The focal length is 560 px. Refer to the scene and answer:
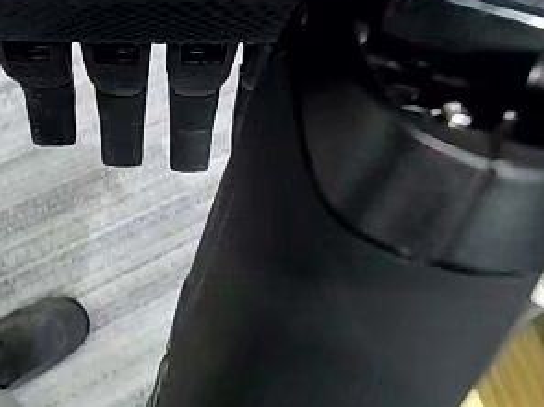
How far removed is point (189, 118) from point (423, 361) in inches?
4.98

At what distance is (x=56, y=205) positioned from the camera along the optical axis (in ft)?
1.685

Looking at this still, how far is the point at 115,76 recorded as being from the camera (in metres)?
0.146

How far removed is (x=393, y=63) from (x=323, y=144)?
0.46 inches

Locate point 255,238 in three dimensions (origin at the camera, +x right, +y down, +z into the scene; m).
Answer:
(-0.002, 0.004, 0.059)

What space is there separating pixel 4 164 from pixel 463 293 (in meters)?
0.512

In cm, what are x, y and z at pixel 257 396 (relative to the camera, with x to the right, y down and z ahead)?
(-0.2, 2.2, 6.8)

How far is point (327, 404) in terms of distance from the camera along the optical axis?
0.065 meters

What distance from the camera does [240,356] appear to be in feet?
0.216

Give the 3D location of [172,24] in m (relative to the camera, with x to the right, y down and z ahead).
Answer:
(-0.015, -0.028, 0.085)

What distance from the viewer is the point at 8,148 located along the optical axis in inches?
19.36

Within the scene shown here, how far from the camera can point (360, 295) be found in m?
0.057

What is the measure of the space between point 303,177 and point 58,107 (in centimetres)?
12.6

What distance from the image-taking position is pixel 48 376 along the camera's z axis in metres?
0.517

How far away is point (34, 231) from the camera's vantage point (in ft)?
1.659

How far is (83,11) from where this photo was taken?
0.079m

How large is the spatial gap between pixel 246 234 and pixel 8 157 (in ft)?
1.634
